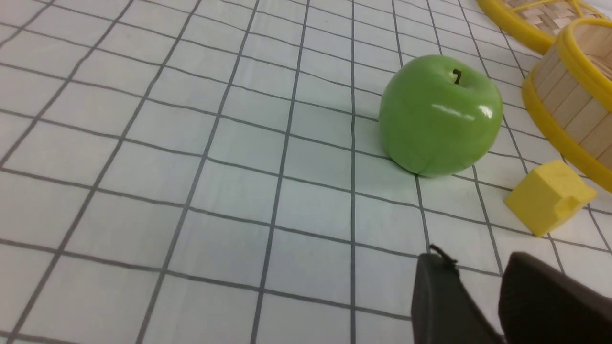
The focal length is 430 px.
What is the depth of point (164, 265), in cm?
21.3
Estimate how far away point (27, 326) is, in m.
0.18
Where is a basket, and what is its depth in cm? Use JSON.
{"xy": [568, 81], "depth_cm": 37.3}
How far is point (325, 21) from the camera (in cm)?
42.7
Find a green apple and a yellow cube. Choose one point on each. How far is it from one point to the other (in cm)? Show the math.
Green apple: at (441, 115), depth ≈ 26.3 cm
Yellow cube: at (551, 194), depth ≈ 28.5 cm
Gap across the image ≈ 9.3 cm
Depth gap = 28.5 - 26.3 = 2.2 cm
Straight-line distance = sqrt(gap across the image^2 + depth gap^2) = sqrt(9.3^2 + 2.2^2) = 9.6 cm
